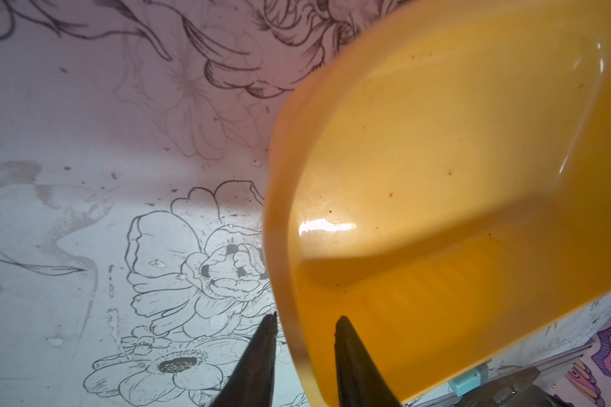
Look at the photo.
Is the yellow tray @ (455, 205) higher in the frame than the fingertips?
Yes
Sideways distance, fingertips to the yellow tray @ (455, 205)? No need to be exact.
Right by 10 cm
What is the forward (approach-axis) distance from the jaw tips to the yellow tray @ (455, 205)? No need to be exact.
8 cm
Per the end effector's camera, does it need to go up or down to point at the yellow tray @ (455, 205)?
Up
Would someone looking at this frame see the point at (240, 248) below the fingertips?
No
